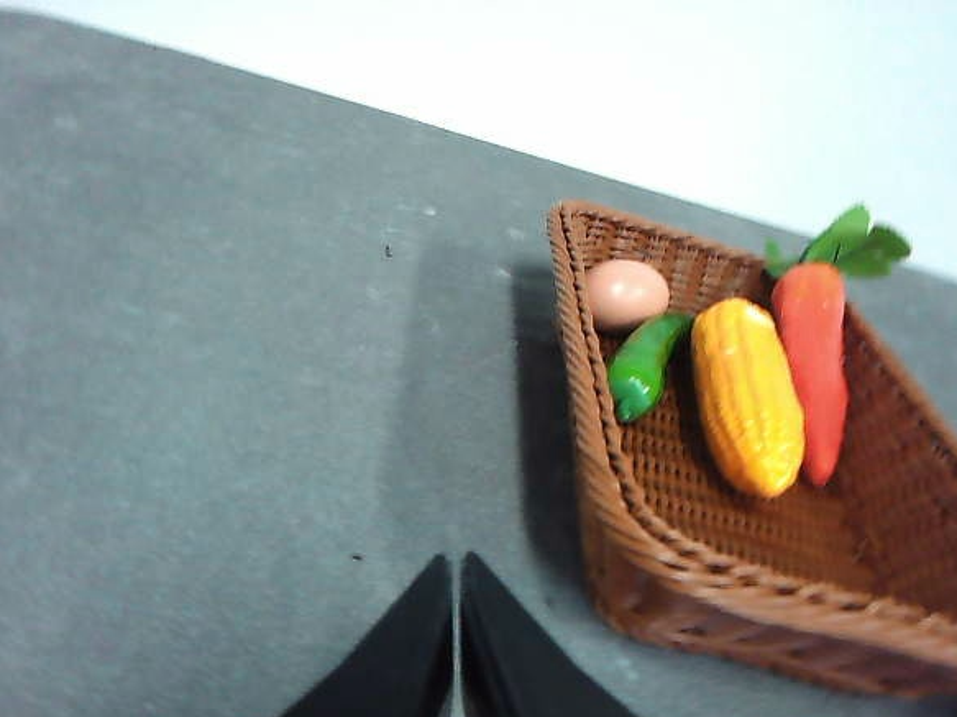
the corn depth along approach from fingertips: 22.1 centimetres
the red-orange carrot left/right of gripper: right
jaw tip to the green pepper distance: 25.7 centimetres
the corn L/R of the gripper: right
